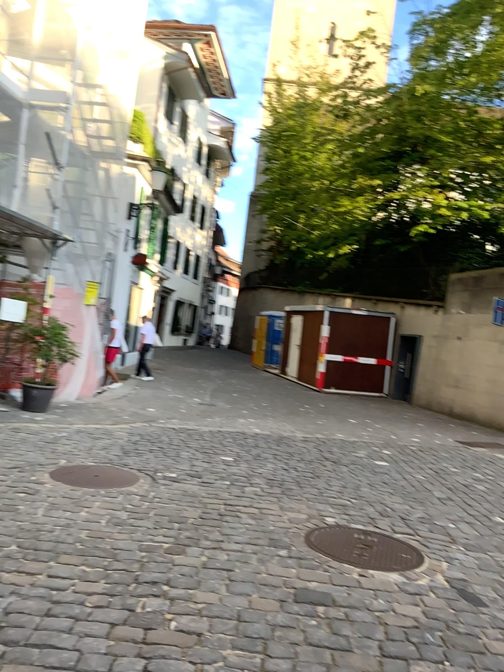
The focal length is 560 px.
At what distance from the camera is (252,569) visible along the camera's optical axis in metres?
3.08

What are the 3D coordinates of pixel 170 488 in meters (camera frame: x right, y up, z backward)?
(-0.63, -1.26, -4.41)

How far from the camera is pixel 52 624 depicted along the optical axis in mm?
2361

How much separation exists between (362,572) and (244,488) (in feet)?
5.21

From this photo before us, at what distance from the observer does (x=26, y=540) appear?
3176 mm

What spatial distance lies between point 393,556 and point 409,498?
1.52 meters

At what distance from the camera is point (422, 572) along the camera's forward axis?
331 cm

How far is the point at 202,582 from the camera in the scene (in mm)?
2859

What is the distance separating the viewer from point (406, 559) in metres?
3.40

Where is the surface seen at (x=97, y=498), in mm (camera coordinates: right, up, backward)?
(-1095, -1210, -3986)

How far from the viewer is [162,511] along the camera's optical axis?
3.87 metres

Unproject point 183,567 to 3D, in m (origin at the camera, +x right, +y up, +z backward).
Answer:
(-0.36, -1.29, -3.03)

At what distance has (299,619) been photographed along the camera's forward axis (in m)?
2.59

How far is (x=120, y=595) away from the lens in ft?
8.69
